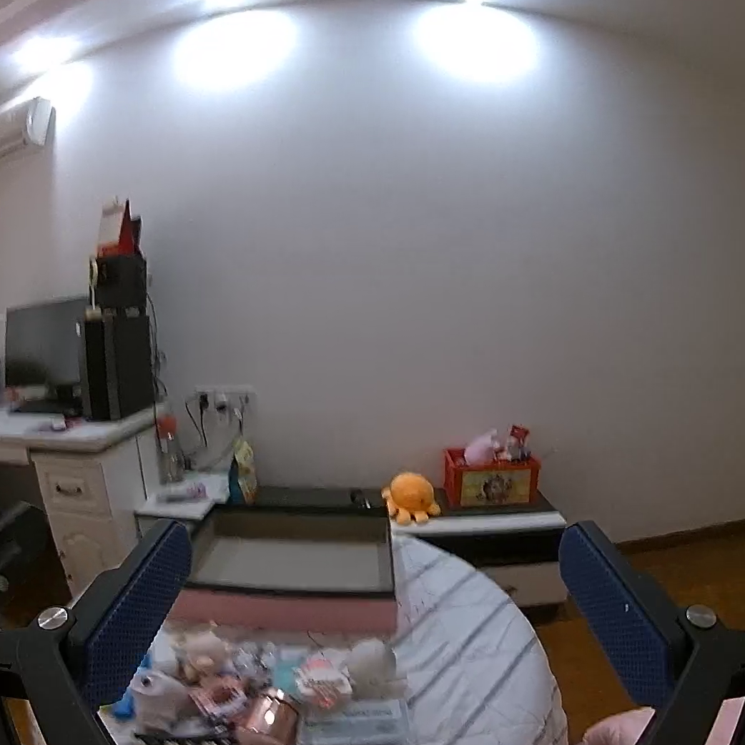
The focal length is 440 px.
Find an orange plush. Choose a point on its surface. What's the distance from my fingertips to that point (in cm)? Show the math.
Where the fingertips would meet: at (375, 520), depth ~ 12.9 cm
Orange plush: at (413, 496), depth ~ 141.4 cm
Ahead = object depth - fingertip depth = 141.4 - 12.9 = 128.5 cm
Right of the fingertips ~ 13.5 cm
Down from the fingertips ~ 28.1 cm
Straight-line distance = sqrt(ahead**2 + right**2 + down**2) = sqrt(128.5**2 + 13.5**2 + 28.1**2) = 132.2 cm
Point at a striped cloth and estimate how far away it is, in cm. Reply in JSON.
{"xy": [474, 682], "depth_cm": 35.5}
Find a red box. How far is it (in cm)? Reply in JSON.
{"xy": [492, 478], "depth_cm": 149.4}
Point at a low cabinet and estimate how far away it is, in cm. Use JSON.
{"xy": [488, 525], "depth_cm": 137.3}
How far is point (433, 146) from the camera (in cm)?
151.3
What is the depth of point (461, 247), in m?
1.578
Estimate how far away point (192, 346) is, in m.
1.633
